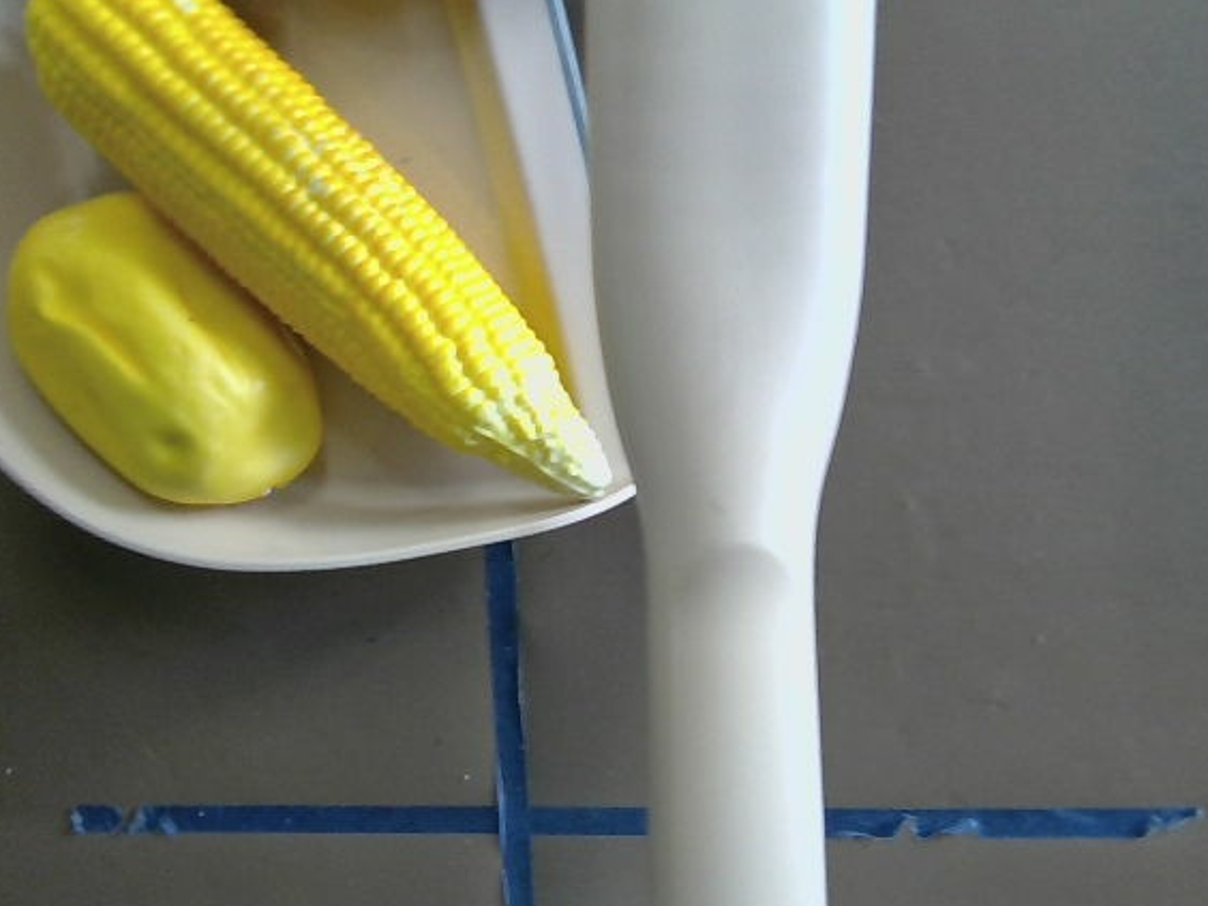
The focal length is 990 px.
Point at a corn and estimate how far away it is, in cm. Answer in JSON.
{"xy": [148, 65], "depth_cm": 24.0}
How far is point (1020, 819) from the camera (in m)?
0.313
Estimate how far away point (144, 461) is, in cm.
26.2
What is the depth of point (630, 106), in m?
0.125
